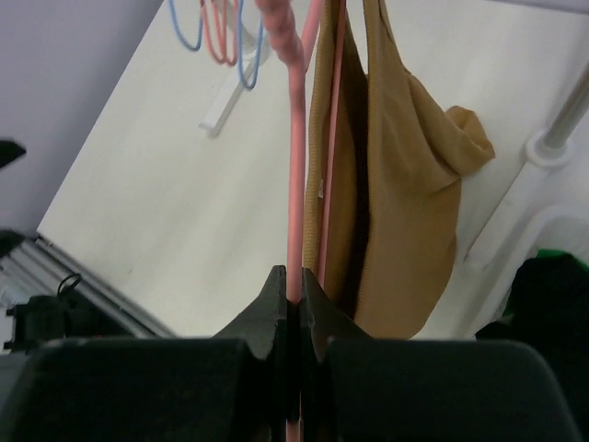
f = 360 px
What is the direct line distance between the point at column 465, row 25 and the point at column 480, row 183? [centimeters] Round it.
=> about 27 cm
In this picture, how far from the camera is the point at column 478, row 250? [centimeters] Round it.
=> about 47 cm
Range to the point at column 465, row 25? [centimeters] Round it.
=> about 57 cm
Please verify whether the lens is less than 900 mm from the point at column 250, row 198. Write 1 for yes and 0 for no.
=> 1
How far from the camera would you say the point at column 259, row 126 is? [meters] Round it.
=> about 0.65 m
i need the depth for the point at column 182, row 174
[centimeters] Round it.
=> about 68 cm
